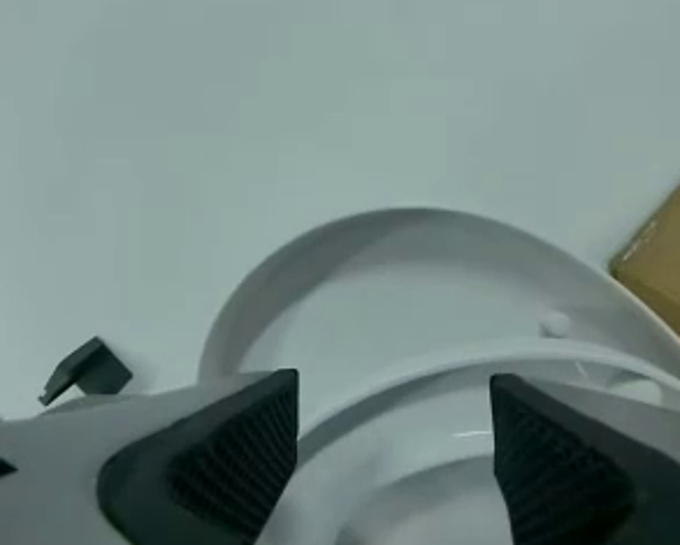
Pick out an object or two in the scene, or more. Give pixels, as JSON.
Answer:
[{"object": "seat", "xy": [576, 372]}]

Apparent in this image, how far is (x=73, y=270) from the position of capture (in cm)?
56.3

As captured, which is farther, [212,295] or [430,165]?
[212,295]

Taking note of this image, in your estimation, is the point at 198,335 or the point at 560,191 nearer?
the point at 560,191

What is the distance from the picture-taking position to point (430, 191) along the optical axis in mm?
433

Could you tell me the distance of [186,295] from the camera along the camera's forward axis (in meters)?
0.54

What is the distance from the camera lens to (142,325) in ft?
1.88

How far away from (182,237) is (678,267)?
0.67 meters

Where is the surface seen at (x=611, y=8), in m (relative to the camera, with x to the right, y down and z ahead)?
(0.372, -0.355, 0.304)

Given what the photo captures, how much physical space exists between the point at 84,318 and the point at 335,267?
0.58 m

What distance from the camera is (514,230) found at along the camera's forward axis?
0.19 metres

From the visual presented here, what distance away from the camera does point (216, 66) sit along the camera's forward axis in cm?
41.5

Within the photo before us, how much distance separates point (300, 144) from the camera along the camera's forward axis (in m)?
0.44

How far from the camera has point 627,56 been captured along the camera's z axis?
1.064ft

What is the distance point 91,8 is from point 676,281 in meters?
0.91

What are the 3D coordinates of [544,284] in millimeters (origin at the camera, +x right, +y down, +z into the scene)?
(140, 12, 218)

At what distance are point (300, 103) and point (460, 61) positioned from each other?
0.22 m

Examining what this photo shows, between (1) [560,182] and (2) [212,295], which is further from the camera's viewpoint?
(2) [212,295]
